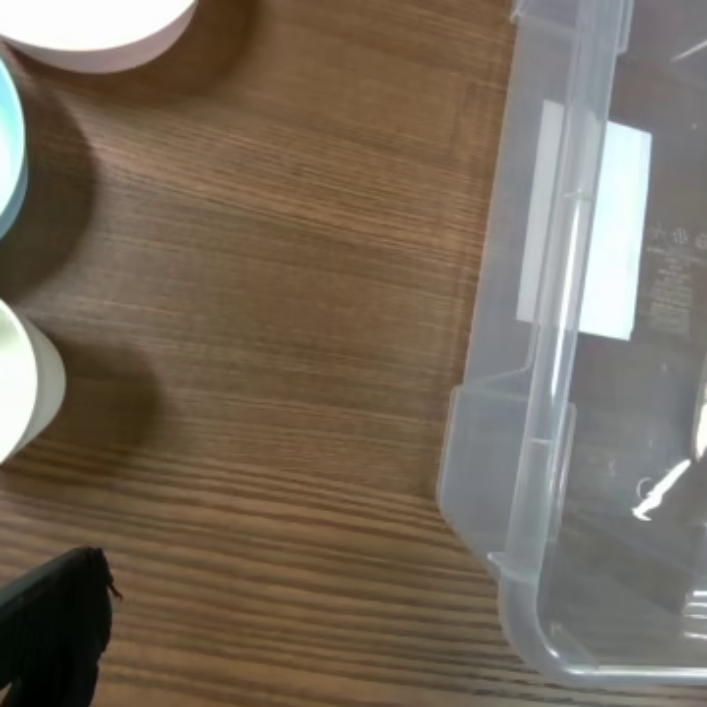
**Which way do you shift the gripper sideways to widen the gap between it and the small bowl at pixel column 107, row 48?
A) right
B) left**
A

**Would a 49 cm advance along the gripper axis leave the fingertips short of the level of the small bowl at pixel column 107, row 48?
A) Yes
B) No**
B

